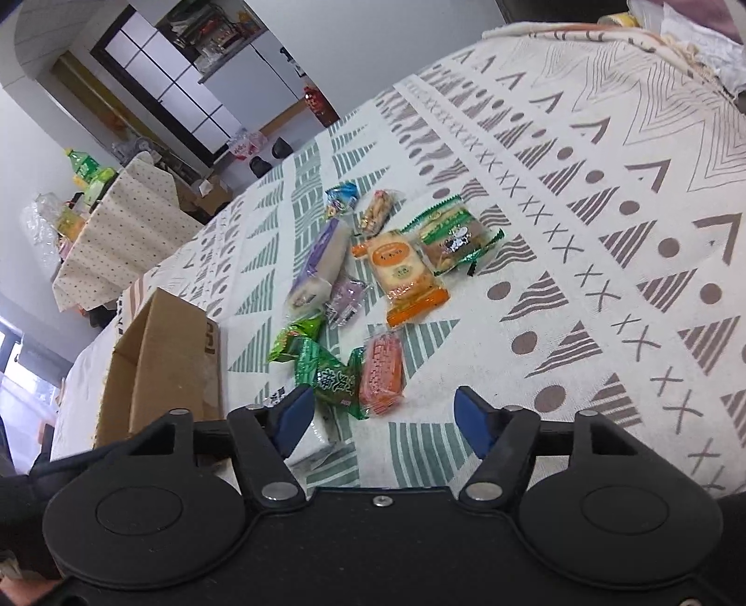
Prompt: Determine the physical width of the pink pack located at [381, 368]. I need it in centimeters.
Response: The pink pack located at [381, 368]: about 3.0 centimeters.

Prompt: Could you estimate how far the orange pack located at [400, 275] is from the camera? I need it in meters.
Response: It's roughly 0.261 meters from the lens.

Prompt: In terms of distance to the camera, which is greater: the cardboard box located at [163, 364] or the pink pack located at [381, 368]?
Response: The cardboard box, it's more distant.

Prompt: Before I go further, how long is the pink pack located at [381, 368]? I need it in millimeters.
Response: Best guess, 59 millimeters.

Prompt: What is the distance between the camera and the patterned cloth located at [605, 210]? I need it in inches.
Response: Depth: 8.3 inches.

